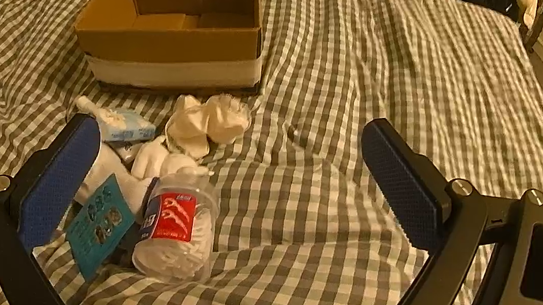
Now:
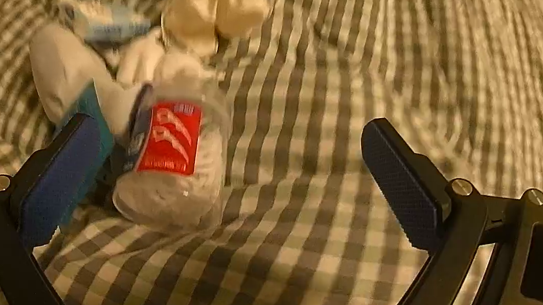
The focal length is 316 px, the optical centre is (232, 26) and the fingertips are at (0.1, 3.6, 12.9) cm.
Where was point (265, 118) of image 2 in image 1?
[244, 204]
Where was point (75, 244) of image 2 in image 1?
[102, 288]
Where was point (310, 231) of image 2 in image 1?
[271, 279]
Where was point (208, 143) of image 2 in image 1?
[201, 221]
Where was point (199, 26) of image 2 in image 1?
[195, 135]
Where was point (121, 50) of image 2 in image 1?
[132, 149]
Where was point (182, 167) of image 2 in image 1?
[183, 236]
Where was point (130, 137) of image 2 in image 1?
[143, 216]
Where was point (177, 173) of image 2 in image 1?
[179, 240]
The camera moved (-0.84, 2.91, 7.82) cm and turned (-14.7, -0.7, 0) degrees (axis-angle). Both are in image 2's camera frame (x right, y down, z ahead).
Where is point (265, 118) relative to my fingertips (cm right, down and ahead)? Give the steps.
Match in image 1: (244, 204)
Lens distortion: large, but it mostly cancels out here
Corrected for the turn = (244, 204) rotated by (14.7, 0.7, 0) degrees = (247, 109)
Disparity in x = 247 − 265 = -18 px
Pixels from centre = 247 − 232 = 15 px
Depth = (focal length × move right − pixels from centre × move ahead) / disparity = (316 × (-0.84) − 15 × 7.82) / (-18) = (-265.44 − 117.3) / (-18) = -382.74 / (-18) = 21.3 cm
Right of the camera ≈ 2.3 cm
Down from the camera ≈ 6.4 cm
From the fingertips = (right, down, depth) − fingertips = (2.3, 6.4, 21.3) − (0.1, 3.6, 12.9) = (2.2, 2.8, 8.4) cm
Is that point where the fingertips would close? no
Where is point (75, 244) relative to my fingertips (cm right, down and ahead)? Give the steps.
Match in image 1: (102, 288)
Lens distortion: too large to triangulate
Depth ≈ 13.4 cm
Right of the camera ≈ -9.1 cm
Down from the camera ≈ 12.7 cm
From the fingertips = (right, down, depth) − fingertips = (-9.1, 12.7, 13.4) − (0.1, 3.6, 12.9) = (-9.2, 9.1, 0.5) cm
Is that point where the fingertips would close? no
